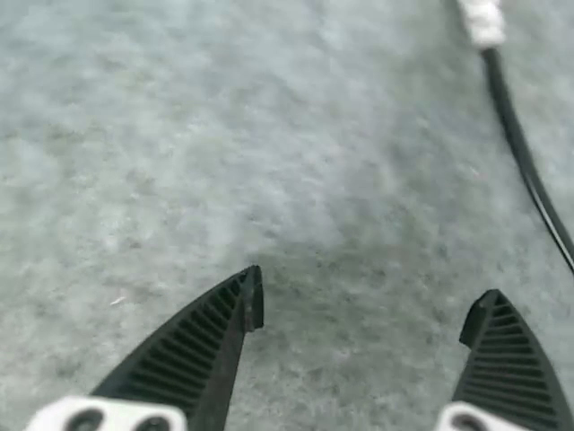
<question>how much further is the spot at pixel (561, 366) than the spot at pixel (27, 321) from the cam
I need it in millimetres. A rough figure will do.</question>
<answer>33 mm</answer>
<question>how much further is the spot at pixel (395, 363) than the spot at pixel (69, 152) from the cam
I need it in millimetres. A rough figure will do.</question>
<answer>23 mm</answer>
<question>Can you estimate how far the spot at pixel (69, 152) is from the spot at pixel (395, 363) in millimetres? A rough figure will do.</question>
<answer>123 mm</answer>
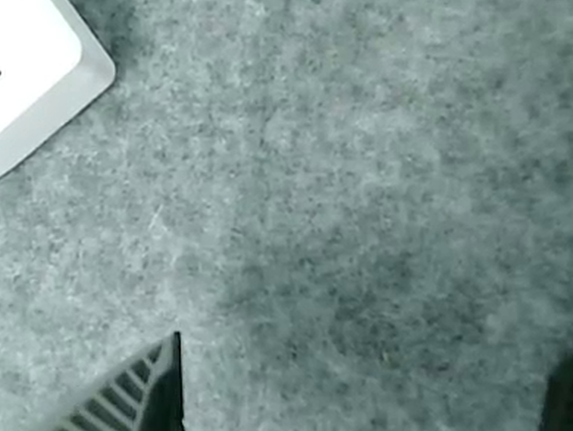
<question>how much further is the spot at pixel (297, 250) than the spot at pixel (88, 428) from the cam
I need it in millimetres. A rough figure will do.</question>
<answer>28 mm</answer>
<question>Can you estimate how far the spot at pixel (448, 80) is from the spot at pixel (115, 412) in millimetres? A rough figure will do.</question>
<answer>77 mm</answer>
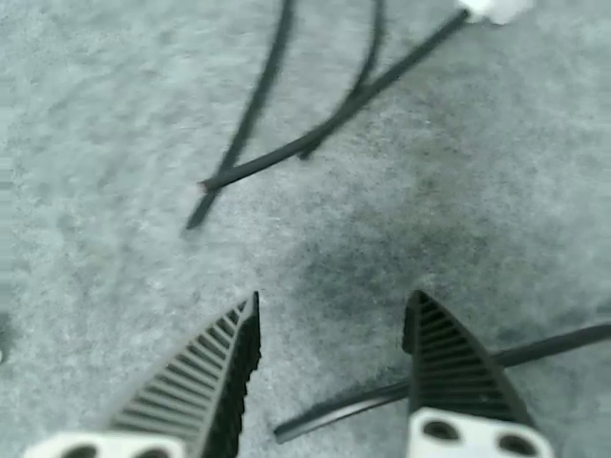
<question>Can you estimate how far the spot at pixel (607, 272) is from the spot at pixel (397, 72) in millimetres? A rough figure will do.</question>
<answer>91 mm</answer>
